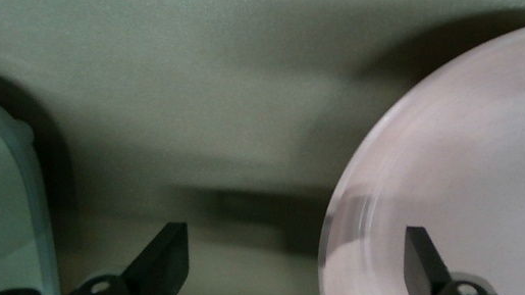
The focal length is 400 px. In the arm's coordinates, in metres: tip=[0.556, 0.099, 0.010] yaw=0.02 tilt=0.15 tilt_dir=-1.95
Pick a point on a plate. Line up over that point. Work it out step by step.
Plate: at (512, 154)
Where the gripper would land: (299, 233)
Offset right in the image ≈ 0.089 m
Offset up in the image ≈ 0.038 m
Image right, in the arm's axes = (cos(yaw), sin(yaw)) = (cos(0.02), sin(0.02)) = (1.000, 0.020)
Image up, in the arm's axes = (-sin(yaw), cos(yaw)) = (-0.020, 1.000)
Move = offset right × image right + offset up × image up = 0.089 × (1.000, 0.020) + 0.038 × (-0.020, 1.000) = (0.088, 0.040) m
Target = tip + move = (0.556, 0.099) + (0.088, 0.040) = (0.644, 0.139) m
Length of the move = √(0.088² + 0.040²) = 0.097 m
Lined up to begin with (within 0.02 m)? 0.097 ≥ 0.02, so no
